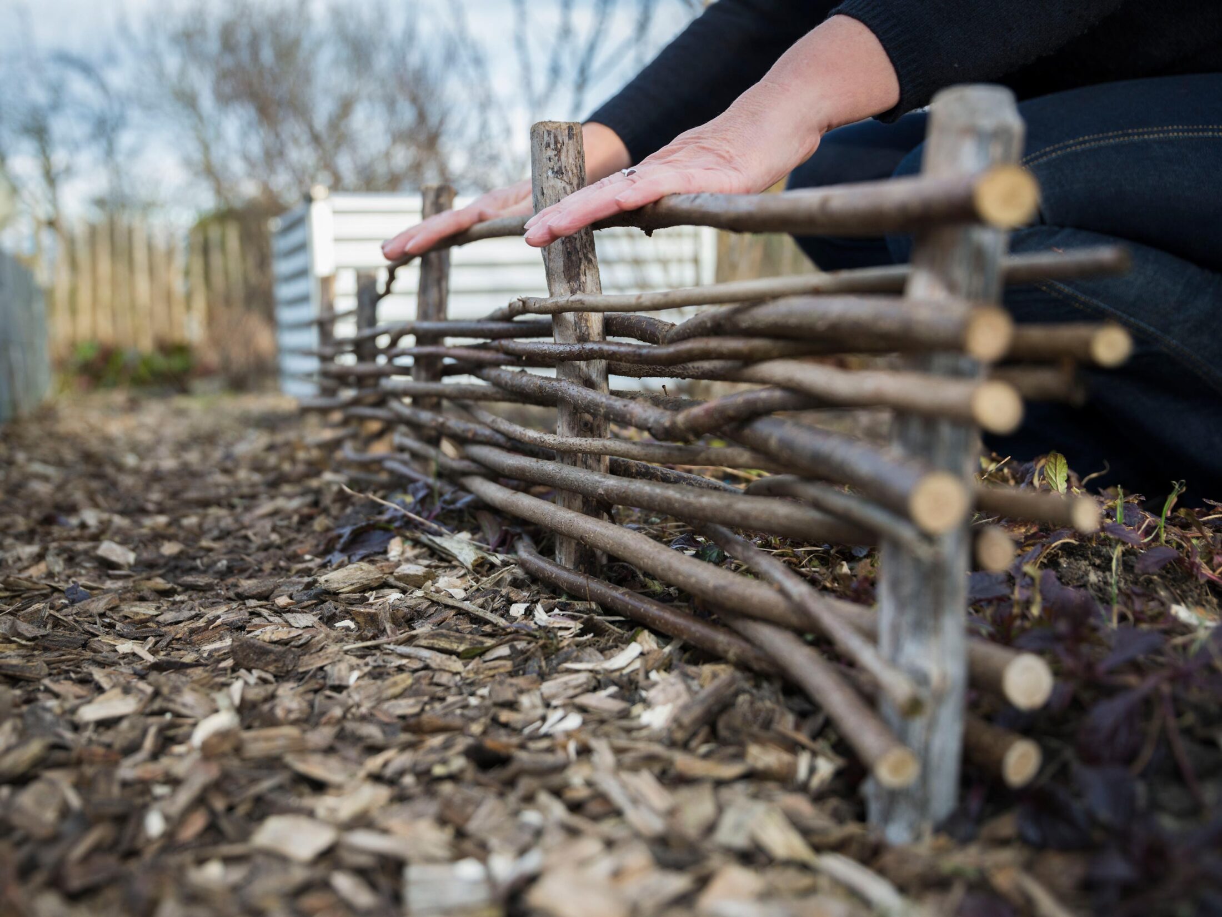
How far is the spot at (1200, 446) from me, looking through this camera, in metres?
approx. 1.048 metres

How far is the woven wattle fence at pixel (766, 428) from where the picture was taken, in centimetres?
approx. 74.3 centimetres

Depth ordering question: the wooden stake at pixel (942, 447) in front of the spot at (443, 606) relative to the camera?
yes

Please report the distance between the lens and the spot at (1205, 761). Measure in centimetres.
approx. 68.4 centimetres

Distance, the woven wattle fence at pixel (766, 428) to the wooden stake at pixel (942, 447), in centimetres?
approx. 13.0 centimetres

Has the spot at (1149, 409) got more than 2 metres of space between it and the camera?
no

